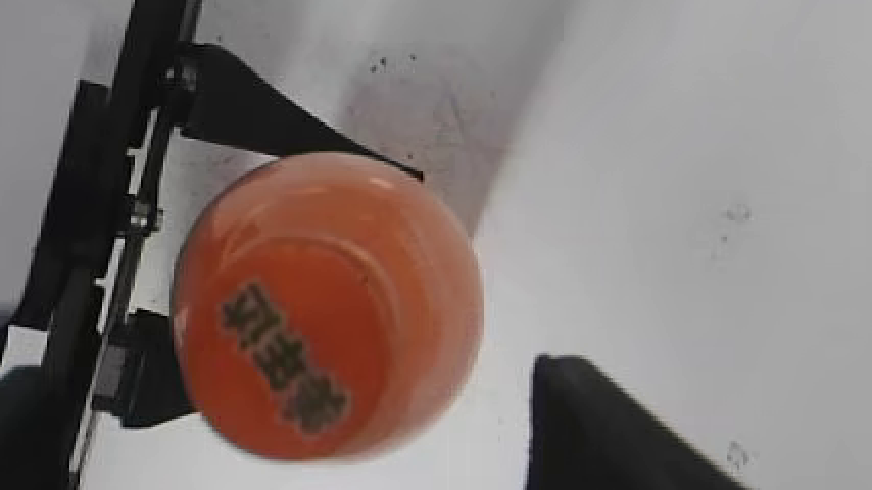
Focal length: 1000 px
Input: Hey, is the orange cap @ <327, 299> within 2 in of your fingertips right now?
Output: Yes
